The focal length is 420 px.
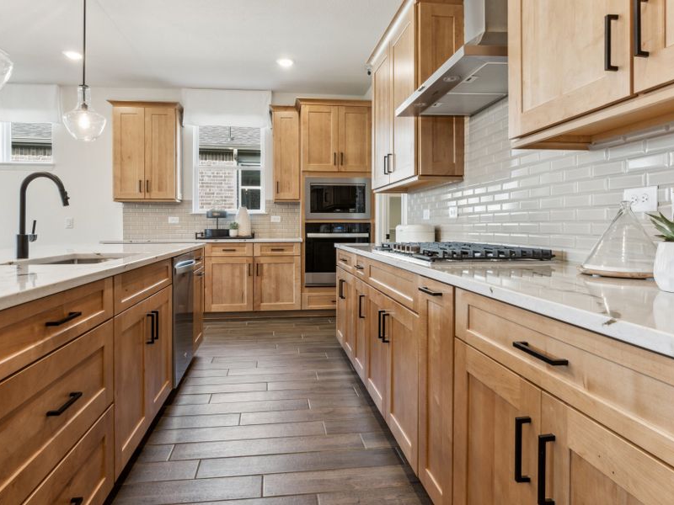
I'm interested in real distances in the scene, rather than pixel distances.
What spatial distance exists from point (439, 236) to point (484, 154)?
2.34ft

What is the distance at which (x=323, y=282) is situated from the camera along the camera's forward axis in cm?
490

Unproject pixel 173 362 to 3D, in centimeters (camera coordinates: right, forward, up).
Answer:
(-96, 242, -65)

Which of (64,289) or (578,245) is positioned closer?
(64,289)

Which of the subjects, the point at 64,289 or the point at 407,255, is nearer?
the point at 64,289

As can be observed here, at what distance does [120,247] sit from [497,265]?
2.30m

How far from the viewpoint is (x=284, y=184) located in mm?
5080

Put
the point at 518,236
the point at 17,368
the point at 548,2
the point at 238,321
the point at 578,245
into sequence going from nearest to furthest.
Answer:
the point at 17,368, the point at 548,2, the point at 578,245, the point at 518,236, the point at 238,321

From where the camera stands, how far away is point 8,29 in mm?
3573

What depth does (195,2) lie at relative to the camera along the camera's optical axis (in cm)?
323

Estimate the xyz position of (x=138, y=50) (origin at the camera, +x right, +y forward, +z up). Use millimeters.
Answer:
(-1959, 4030, 1999)

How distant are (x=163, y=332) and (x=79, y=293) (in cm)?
107

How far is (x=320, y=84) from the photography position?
5101 millimetres

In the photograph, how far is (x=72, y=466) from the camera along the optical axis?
1160mm

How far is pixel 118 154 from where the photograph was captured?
4.72 m

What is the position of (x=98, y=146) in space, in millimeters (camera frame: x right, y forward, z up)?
(-2935, 5017, 1314)

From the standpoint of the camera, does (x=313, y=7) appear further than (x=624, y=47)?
Yes

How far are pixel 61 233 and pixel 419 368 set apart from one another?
5158 millimetres

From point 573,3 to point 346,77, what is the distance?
394 centimetres

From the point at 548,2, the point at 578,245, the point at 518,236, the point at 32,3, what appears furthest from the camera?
the point at 32,3

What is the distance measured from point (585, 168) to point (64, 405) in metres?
1.92

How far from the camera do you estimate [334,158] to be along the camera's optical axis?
4.92 m

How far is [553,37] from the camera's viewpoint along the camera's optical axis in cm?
131
